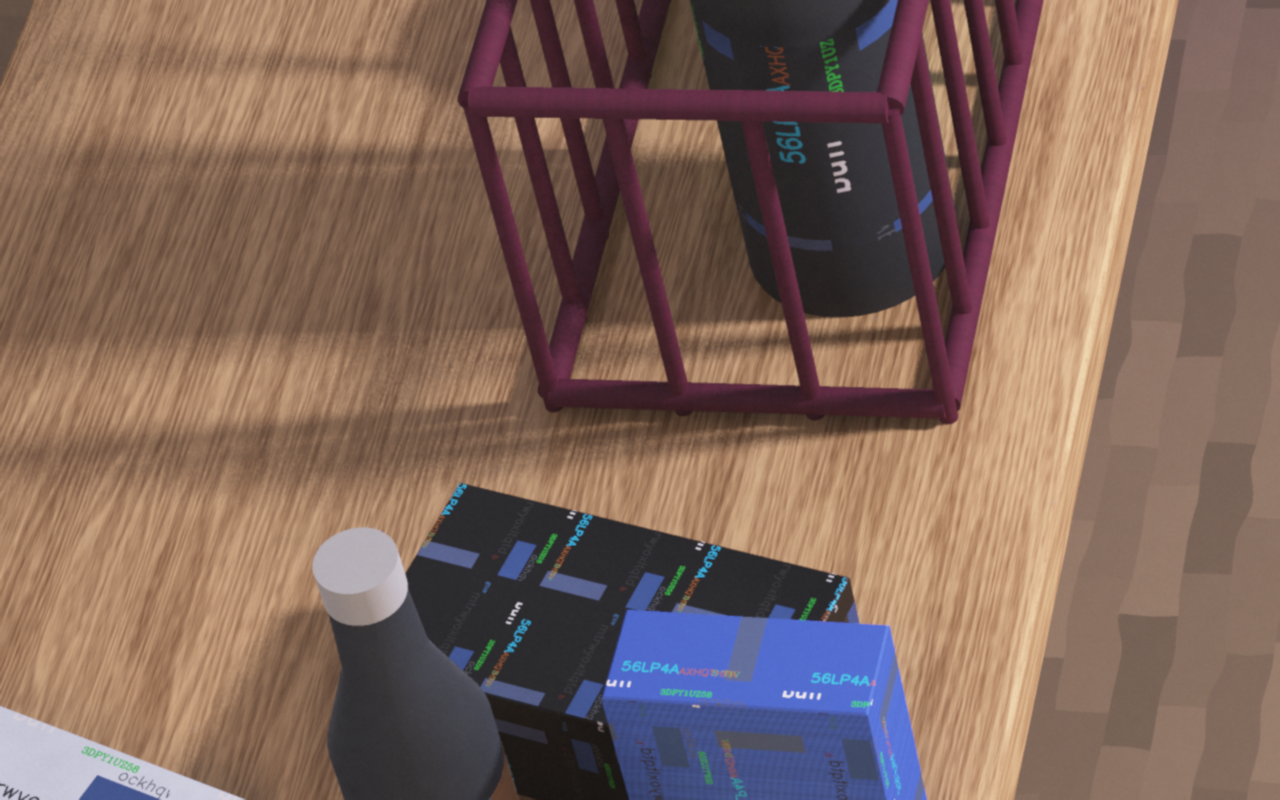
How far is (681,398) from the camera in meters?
2.209

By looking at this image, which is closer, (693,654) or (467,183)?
(693,654)

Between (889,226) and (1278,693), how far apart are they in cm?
73.0

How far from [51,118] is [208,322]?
15.7cm

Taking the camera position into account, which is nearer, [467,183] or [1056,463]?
[1056,463]

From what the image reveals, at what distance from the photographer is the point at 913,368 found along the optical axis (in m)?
2.214

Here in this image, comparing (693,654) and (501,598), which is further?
(501,598)

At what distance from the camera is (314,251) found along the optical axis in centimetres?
231.9

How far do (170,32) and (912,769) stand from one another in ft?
2.056

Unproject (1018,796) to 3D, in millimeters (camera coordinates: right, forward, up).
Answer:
(197, 2846, -206)

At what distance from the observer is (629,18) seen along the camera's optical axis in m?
2.326

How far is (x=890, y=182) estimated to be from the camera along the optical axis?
2192mm

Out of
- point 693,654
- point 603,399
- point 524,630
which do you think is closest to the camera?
point 693,654

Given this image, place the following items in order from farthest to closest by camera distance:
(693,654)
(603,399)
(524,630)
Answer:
(603,399) → (524,630) → (693,654)

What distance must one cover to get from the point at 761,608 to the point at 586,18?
0.318 metres

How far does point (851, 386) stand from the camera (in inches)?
87.15

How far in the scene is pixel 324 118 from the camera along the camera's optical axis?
2.373 m

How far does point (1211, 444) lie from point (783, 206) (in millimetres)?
833

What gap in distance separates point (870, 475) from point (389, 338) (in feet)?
0.740

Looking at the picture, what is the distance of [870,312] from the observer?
2238 mm

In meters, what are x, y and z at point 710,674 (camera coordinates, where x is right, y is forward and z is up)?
(0.025, 1.919, -0.096)

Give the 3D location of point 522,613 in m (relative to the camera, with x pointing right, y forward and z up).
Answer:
(-0.045, 2.079, -0.081)

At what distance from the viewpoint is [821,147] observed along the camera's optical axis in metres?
2.167
